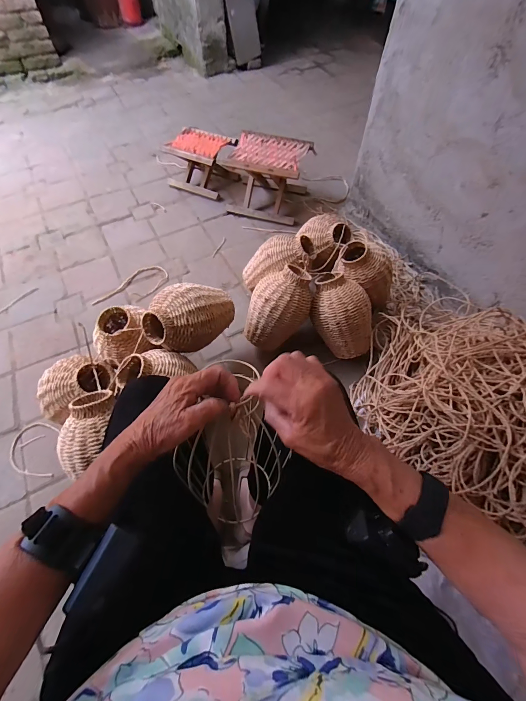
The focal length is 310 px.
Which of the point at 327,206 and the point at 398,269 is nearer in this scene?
the point at 398,269

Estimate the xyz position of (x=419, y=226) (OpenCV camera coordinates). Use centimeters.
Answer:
(59.0, -46.8, 116.6)

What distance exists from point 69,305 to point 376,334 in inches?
43.78

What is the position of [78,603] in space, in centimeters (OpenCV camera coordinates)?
(-14.8, 20.4, 25.1)

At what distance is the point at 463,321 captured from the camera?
91.4 cm

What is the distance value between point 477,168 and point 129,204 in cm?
140.8

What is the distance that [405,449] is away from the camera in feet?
2.707

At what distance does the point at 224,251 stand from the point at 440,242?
826mm

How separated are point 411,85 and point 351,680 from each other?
1341mm

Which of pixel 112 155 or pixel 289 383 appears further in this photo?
pixel 112 155

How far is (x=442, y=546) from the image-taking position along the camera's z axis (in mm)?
277

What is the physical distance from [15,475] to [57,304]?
24.08 inches

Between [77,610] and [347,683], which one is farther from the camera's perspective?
[77,610]

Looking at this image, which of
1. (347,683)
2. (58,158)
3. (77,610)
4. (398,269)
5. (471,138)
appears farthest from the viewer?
(58,158)

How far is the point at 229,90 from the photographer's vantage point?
7.172ft

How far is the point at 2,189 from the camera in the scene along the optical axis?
1.575 metres

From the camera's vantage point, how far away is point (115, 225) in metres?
1.436

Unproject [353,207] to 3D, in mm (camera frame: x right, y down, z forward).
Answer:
(415, -657, 1420)

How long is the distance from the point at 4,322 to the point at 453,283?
63.72 inches

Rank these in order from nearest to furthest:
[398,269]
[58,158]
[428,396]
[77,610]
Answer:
[77,610] → [428,396] → [398,269] → [58,158]

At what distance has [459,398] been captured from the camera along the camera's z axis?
2.343 feet

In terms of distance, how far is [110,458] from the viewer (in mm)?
292

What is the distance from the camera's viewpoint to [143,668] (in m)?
0.241
